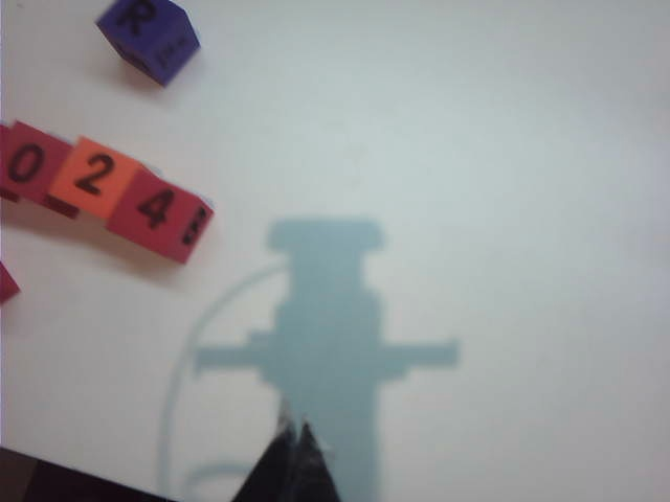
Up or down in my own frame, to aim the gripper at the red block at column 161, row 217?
To aim directly at the red block at column 161, row 217, the end effector must shift, in its own frame, down.
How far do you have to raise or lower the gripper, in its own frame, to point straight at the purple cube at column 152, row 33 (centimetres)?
For the arm to point straight at the purple cube at column 152, row 33, its up/down shift in the gripper frame is 3.0 cm up.
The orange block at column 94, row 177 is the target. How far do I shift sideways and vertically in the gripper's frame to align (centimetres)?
It's 17.8 cm to the left and 5.7 cm down in the gripper's frame.
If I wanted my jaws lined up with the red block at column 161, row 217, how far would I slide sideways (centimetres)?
Close to 12.8 cm to the left.
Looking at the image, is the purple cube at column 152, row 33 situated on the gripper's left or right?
I'm going with left.
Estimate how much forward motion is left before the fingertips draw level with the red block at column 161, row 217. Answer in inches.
Estimated 9.7 in.
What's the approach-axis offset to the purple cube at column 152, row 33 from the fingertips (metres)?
Close to 0.340 m.
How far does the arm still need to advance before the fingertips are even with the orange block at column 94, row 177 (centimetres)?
The orange block at column 94, row 177 is 26.3 cm ahead.
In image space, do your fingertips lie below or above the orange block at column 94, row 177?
In the photo, the fingertips are below the orange block at column 94, row 177.
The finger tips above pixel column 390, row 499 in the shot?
Yes.
